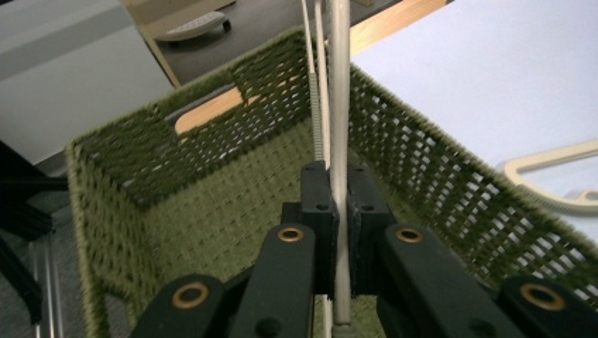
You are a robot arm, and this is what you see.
Query: For this image, determine the depth of the point at (x=66, y=196).
A) 1248 mm
B) 568 mm
Result: A)
Query: Looking from the camera, how much further away is the point at (x=161, y=89) than the point at (x=439, y=134)?
A) 617 mm
B) 328 mm
C) 1161 mm
Result: C)
Query: Give me the depth of the point at (x=150, y=286).
A) 391 mm
B) 272 mm
C) 131 mm
D) 189 mm
Result: B)
Query: Find the depth of the point at (x=521, y=48).
A) 229 mm
B) 423 mm
Result: B)
Query: What's the distance to the point at (x=141, y=117) from the camera position?
A) 293 mm
B) 148 mm
Result: A)
